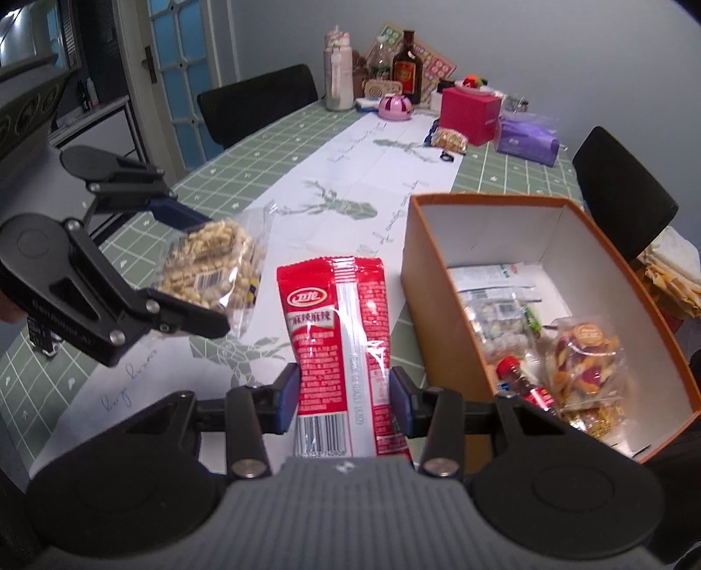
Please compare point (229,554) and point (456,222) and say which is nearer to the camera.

point (229,554)

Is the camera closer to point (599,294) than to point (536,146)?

Yes

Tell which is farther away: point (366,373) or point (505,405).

point (366,373)

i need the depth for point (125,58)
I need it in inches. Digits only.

45.1

